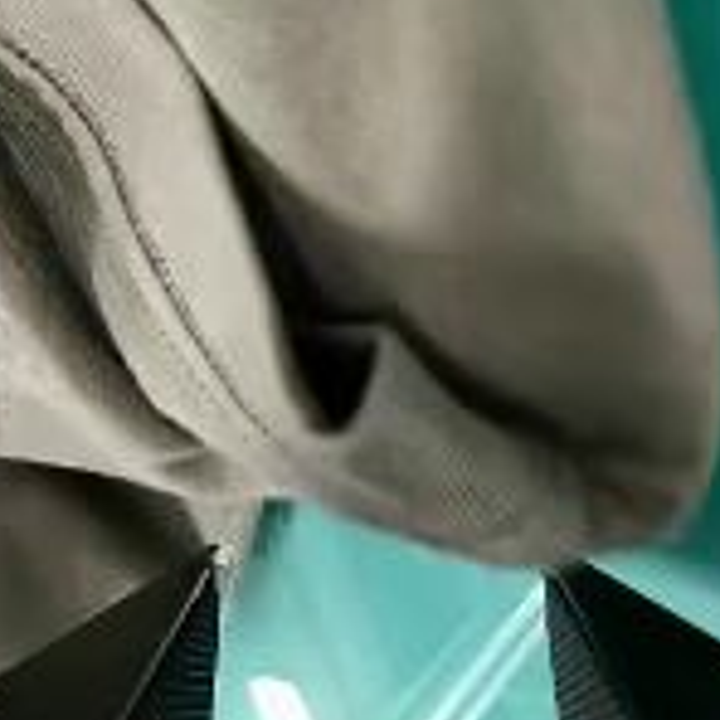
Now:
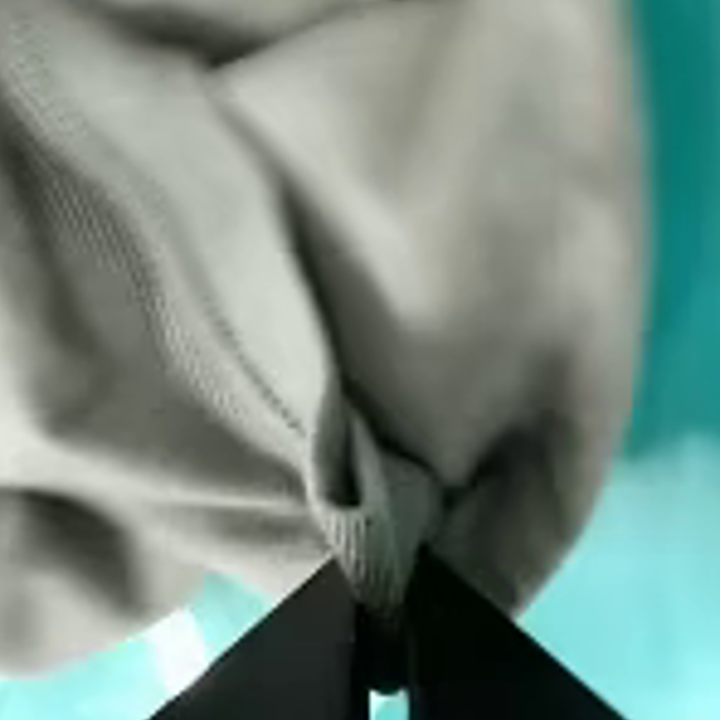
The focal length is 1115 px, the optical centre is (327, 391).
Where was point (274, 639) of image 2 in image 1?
on the gripper
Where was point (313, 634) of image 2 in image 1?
on the gripper
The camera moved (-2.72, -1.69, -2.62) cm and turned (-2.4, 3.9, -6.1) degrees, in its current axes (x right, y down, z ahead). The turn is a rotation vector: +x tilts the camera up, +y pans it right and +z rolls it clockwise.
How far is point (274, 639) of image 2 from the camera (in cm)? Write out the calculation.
Match in image 1: it moves with the camera, so can't triangulate
Estimated depth ≈ 15.4 cm
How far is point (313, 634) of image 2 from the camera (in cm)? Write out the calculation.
Match in image 1: it moves with the camera, so can't triangulate
Estimated depth ≈ 15.5 cm
